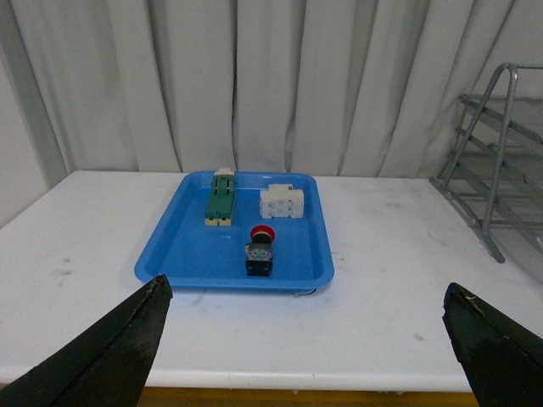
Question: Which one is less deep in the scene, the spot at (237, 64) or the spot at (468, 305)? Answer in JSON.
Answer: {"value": "spot at (468, 305)"}

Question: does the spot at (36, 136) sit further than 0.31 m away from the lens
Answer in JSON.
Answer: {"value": true}

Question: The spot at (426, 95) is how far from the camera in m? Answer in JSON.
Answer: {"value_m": 0.637}

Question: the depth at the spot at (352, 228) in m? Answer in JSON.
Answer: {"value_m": 0.589}

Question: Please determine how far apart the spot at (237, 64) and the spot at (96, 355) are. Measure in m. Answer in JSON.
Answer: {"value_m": 0.626}

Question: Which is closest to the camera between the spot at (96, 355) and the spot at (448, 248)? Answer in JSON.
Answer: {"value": "spot at (96, 355)"}

